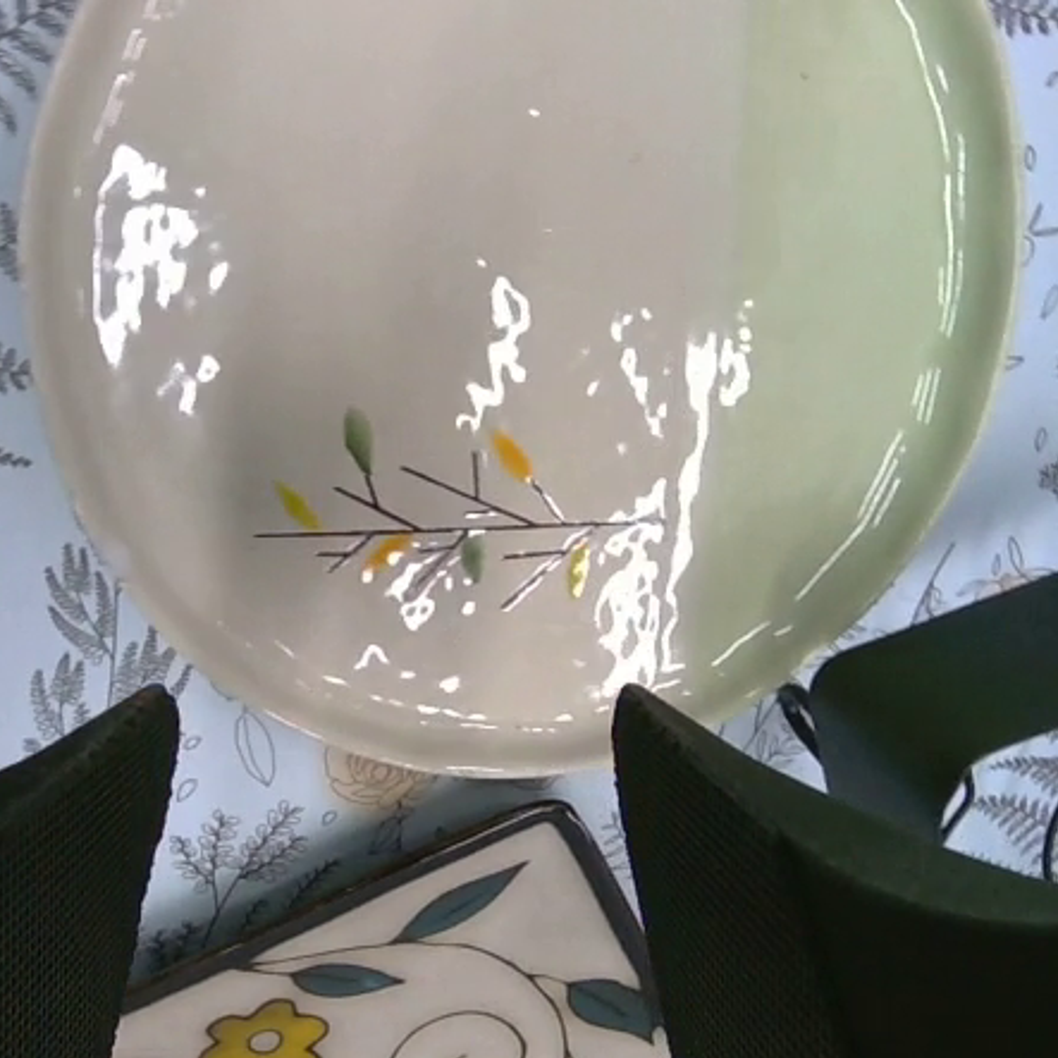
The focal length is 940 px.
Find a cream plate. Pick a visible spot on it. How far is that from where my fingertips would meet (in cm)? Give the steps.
Where the fingertips would meet: pixel (390, 704), depth ~ 14.9 cm
Cream plate: pixel (512, 359), depth ~ 20.3 cm
Ahead = object depth - fingertip depth = 20.3 - 14.9 = 5.4 cm
Right of the fingertips ~ 2.6 cm
Down from the fingertips ~ -6.8 cm
Total distance = sqrt(ahead**2 + right**2 + down**2) = sqrt(5.4**2 + 2.6**2 + (-6.8)**2) = 9.1 cm
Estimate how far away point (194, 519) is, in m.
0.205
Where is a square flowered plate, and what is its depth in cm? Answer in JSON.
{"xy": [464, 1001], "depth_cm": 25.2}
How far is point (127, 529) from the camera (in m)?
0.201
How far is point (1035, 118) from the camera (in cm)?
20.5
